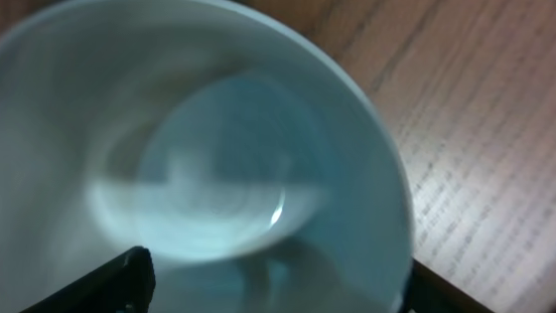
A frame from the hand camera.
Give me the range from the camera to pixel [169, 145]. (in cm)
about 11.9 centimetres
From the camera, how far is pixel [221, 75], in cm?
about 11.0 centimetres
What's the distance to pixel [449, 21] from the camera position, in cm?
about 10.6 centimetres
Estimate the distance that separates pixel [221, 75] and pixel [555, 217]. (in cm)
about 13.4 centimetres
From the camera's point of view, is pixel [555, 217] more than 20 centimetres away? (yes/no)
no
